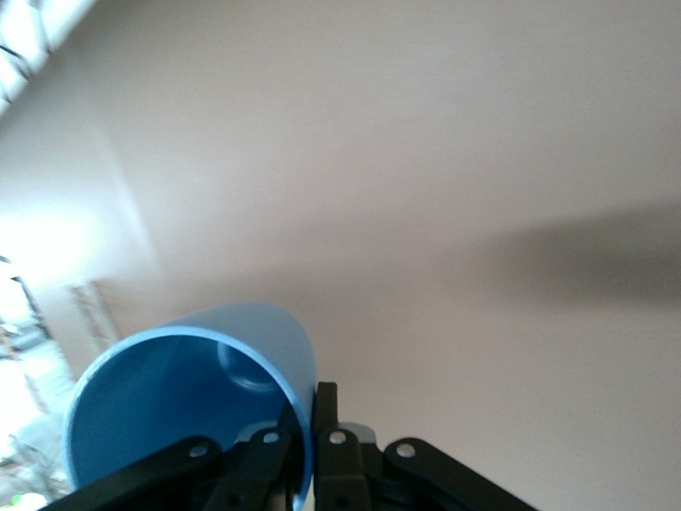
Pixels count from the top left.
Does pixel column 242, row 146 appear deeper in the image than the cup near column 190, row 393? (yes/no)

Yes.

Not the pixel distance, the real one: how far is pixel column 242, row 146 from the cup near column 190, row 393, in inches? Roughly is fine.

15

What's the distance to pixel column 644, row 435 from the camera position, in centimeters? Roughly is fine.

36

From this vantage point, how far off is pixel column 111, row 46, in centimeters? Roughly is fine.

59

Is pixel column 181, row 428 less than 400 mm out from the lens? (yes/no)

Yes.

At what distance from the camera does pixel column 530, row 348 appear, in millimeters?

391

